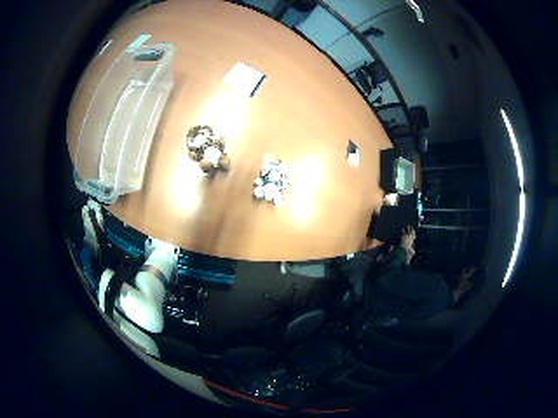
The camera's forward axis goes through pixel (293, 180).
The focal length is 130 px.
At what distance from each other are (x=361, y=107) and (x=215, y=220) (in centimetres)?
134.6

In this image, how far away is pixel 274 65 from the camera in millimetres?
537

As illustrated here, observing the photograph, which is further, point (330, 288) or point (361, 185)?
point (330, 288)

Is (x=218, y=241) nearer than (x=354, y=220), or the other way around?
(x=218, y=241)

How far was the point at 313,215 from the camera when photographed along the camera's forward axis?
2.042 feet

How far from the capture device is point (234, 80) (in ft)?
1.40

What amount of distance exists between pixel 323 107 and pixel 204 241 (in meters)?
0.88

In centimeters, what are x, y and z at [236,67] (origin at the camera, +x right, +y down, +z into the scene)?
(-26.6, -49.3, 42.6)

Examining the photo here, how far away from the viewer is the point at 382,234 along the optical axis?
0.83 metres

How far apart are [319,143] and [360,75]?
2.20 metres

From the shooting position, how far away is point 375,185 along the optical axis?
105.9 centimetres

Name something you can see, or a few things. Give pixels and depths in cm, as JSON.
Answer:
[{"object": "dark monitor", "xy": [401, 175], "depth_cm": 119.0}, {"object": "orange-brown wooden table", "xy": [297, 105], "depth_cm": 60.2}]

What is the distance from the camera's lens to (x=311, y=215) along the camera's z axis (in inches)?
24.28

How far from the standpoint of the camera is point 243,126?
1.486ft

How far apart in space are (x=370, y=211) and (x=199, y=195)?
116.3 centimetres

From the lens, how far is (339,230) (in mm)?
735

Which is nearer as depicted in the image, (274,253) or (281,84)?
(274,253)

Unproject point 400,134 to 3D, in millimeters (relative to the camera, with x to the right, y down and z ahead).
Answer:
(1360, -557, 1345)
